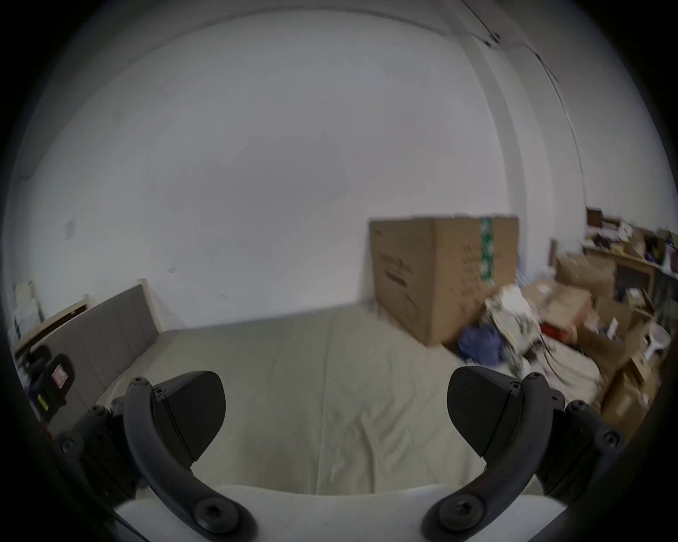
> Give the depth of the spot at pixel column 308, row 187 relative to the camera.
105.5 centimetres
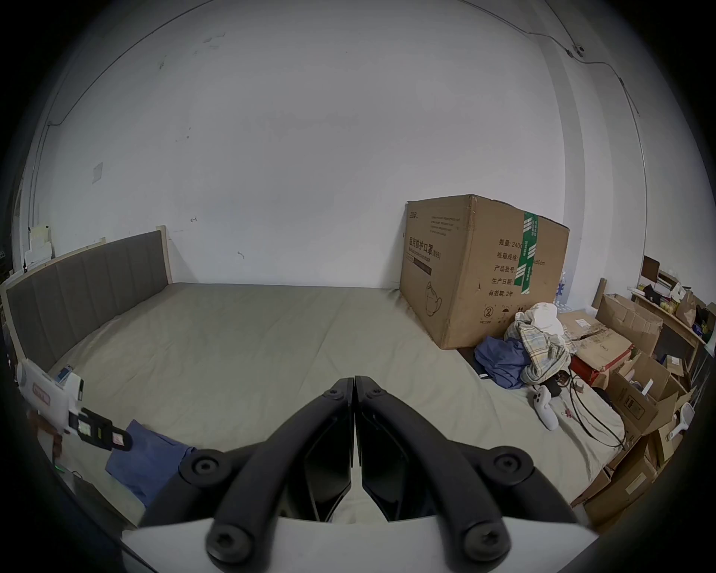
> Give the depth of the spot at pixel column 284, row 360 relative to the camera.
55.5 centimetres
